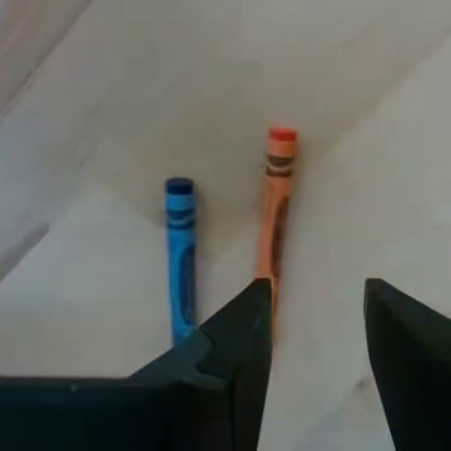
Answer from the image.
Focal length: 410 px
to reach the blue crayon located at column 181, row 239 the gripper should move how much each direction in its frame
4.3 centimetres to the left; 0.9 centimetres up; 2.0 centimetres forward

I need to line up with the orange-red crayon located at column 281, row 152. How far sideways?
1.2 centimetres to the left

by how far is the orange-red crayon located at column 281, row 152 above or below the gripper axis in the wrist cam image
3.6 centimetres up

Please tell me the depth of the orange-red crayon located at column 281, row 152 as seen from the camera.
12.1 centimetres

